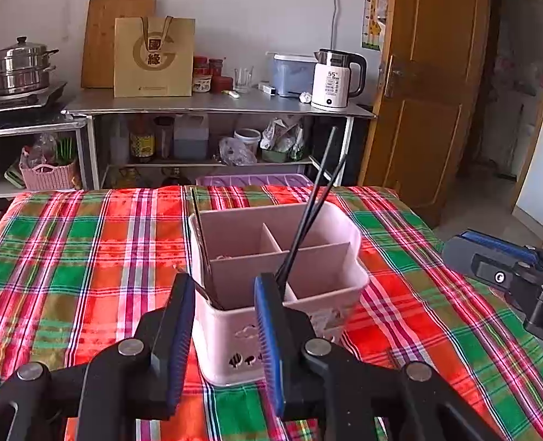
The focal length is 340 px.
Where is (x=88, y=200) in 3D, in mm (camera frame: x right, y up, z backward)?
(-319, 31, -524)

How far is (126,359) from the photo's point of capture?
0.073 m

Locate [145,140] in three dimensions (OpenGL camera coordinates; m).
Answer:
(-0.556, 0.356, -1.386)

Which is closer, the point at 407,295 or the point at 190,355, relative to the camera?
the point at 190,355

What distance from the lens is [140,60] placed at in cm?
109.0

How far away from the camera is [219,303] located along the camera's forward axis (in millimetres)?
290

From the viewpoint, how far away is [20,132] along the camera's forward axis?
0.871 m

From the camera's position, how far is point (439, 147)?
5.420 feet

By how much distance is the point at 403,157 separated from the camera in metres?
1.550

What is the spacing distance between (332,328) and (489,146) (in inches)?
147.50

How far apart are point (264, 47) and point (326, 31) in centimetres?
35.3

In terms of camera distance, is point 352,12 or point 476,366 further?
point 352,12

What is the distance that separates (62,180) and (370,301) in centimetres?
110.1

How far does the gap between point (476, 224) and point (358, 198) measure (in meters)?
2.103

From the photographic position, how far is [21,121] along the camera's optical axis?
88.7 centimetres

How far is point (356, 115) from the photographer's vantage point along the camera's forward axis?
1.273m

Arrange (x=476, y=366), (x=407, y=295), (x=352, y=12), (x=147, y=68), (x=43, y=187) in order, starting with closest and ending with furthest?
(x=476, y=366) < (x=407, y=295) < (x=43, y=187) < (x=147, y=68) < (x=352, y=12)

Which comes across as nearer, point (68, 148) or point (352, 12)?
point (68, 148)

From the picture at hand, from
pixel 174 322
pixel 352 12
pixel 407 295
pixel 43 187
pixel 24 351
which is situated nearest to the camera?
pixel 174 322

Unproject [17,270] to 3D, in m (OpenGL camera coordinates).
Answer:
(-0.338, -0.075, -0.354)

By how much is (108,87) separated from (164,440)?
4.721 feet

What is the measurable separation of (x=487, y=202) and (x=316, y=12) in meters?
2.272

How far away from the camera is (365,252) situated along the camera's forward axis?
515 millimetres
